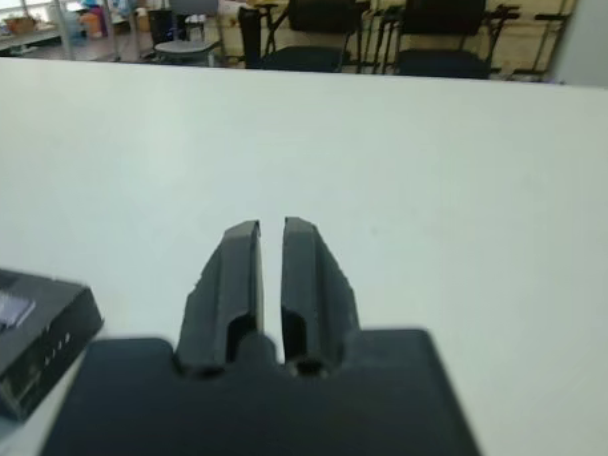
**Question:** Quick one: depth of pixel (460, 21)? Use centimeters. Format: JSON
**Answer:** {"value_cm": 272.8}

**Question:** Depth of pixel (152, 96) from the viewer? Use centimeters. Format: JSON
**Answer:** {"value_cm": 58.3}

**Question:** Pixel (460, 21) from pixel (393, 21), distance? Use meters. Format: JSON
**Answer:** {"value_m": 0.443}

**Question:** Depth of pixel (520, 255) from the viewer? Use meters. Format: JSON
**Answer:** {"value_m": 0.259}

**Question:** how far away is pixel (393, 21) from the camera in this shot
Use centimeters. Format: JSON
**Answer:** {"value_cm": 288.5}

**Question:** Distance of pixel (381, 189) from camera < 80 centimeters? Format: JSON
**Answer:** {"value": true}

